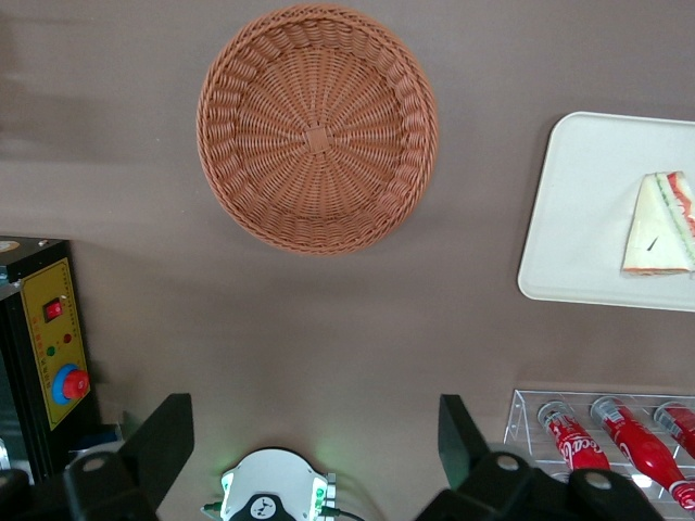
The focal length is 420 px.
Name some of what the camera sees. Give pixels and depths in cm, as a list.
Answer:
- tray (575, 217): 59.3 cm

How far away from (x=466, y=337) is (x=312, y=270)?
263 mm

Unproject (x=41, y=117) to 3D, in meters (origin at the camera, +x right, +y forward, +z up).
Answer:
(-0.410, 0.557, 0.197)

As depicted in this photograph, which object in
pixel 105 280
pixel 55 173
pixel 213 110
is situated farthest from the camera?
pixel 105 280

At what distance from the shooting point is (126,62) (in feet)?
1.75

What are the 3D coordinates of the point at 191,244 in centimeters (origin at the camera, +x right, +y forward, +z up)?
(-23.2, 61.4, 3.1)

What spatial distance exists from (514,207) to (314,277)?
0.995 ft

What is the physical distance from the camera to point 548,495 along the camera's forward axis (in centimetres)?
10.0

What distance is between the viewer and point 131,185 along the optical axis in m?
0.59

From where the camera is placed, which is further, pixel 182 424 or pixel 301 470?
pixel 301 470

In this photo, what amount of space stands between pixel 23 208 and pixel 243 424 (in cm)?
47.0

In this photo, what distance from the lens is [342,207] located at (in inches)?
22.80

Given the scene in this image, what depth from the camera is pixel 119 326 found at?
2.160 ft

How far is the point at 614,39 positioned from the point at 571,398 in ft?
1.74

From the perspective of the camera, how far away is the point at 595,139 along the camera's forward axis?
557 mm

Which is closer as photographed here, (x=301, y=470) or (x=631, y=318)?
(x=631, y=318)

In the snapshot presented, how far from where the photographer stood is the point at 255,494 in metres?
0.65

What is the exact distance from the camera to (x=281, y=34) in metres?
0.49
